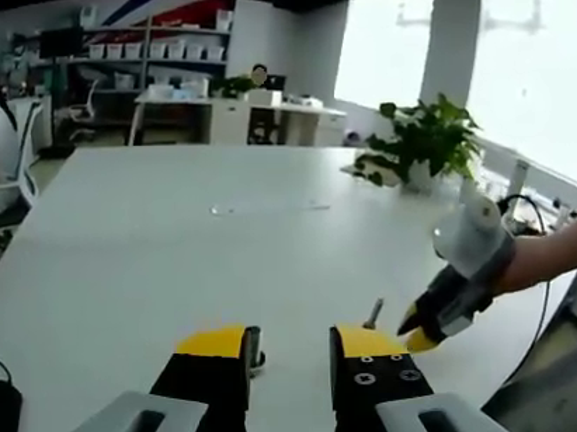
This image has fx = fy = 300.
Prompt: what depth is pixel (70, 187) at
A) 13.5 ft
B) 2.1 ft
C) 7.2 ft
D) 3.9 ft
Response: B)

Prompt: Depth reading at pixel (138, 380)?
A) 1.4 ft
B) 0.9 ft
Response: B)

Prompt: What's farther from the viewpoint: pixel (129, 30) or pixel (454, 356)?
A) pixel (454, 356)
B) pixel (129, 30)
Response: B)

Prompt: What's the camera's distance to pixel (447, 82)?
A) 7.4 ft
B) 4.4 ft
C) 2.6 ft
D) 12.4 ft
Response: A)

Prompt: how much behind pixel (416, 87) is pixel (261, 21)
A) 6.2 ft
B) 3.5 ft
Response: A)

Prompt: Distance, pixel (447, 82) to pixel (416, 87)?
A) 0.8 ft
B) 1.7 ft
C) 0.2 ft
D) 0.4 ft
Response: B)

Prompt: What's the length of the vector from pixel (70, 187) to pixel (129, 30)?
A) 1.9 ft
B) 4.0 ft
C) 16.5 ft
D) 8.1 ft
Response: C)

